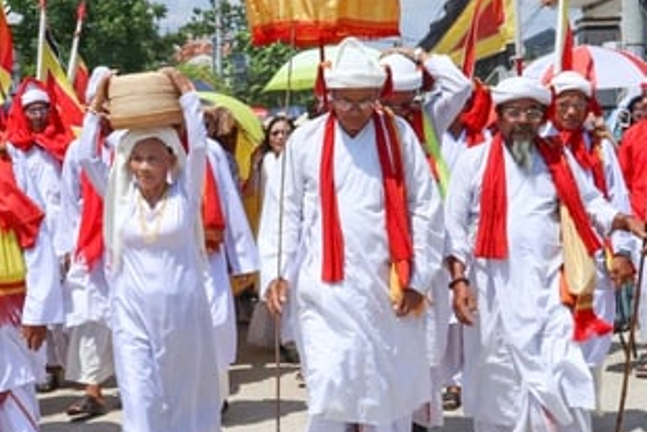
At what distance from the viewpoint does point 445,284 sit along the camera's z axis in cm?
517

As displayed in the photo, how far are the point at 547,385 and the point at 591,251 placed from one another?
57 centimetres

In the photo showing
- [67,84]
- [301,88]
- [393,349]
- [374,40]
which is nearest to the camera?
[393,349]

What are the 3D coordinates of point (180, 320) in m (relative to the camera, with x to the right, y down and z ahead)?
(-0.59, 0.43, 4.77)

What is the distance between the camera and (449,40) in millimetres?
8062

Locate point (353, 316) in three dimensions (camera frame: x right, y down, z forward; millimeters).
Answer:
(116, 392, 4601)

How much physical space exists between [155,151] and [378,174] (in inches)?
36.0

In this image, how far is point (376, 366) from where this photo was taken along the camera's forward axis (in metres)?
4.58

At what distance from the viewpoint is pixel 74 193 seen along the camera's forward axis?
259 inches

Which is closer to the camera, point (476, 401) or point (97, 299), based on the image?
point (476, 401)

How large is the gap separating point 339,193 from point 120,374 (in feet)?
3.85

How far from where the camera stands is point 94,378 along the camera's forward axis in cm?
670

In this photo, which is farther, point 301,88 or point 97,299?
point 301,88

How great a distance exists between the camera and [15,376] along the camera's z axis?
4772 mm

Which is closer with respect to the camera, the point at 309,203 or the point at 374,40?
the point at 309,203

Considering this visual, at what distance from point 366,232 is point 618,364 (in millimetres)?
3976

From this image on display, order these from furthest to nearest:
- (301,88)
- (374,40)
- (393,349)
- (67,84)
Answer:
(301,88), (67,84), (374,40), (393,349)

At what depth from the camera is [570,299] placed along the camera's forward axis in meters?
4.84

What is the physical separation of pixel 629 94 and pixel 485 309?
5997mm

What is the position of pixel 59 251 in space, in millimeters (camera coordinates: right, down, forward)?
(-1536, 207, 6695)

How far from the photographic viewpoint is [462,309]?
488 cm

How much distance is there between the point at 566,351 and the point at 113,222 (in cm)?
192

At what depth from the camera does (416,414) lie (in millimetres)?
5708
